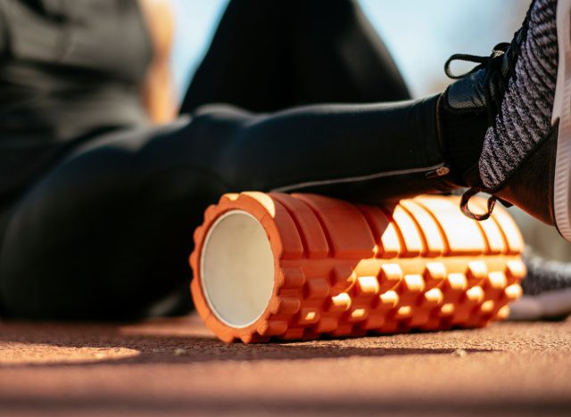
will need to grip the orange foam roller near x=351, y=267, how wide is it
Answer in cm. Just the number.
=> 12.7
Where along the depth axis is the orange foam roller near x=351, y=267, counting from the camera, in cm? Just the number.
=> 101.5
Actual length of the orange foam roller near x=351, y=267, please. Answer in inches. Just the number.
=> 12.6
